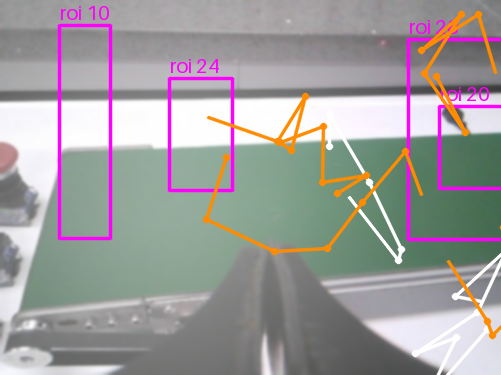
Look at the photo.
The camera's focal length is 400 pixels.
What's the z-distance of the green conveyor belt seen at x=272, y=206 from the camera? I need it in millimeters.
Around 336 millimeters.
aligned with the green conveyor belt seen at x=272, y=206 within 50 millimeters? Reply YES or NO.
NO
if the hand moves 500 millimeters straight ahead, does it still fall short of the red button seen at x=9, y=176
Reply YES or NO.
NO
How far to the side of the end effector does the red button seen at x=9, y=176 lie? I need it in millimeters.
Roughly 213 millimeters to the left for the red button seen at x=9, y=176.
